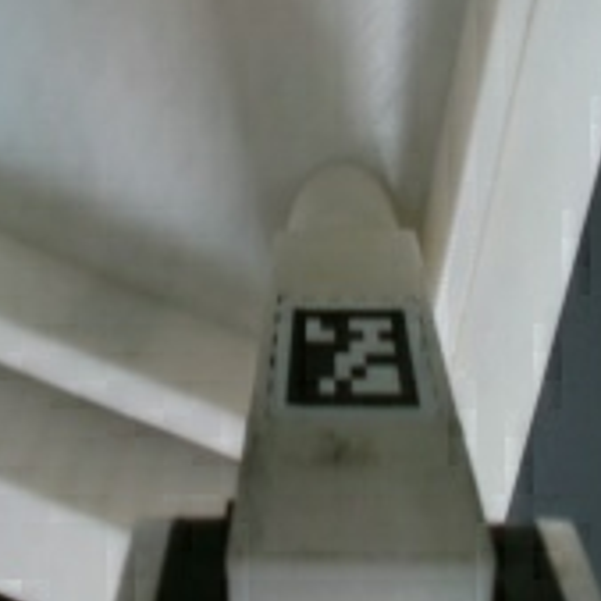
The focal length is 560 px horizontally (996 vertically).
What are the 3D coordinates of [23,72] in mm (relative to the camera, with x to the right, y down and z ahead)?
(-73, -34, 149)

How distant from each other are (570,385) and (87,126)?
143 millimetres

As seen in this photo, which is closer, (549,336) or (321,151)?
(549,336)

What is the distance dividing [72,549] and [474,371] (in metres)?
0.11

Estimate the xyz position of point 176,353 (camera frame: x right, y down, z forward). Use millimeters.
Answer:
(-33, 8, 150)

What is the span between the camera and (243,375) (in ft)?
0.50

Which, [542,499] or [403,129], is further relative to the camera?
[542,499]

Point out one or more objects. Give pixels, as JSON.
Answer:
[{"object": "leg", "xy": [353, 314]}]

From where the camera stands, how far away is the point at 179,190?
155 mm

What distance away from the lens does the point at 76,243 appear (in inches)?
6.25

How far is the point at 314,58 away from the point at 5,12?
80 millimetres

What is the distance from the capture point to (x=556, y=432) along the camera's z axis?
0.551 ft

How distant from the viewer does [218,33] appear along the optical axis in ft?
0.48

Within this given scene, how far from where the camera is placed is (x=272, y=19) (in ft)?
0.47

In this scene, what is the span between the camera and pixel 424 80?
0.475 ft

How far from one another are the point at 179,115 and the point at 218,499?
5.9cm

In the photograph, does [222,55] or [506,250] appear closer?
[506,250]

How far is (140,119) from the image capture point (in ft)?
0.49
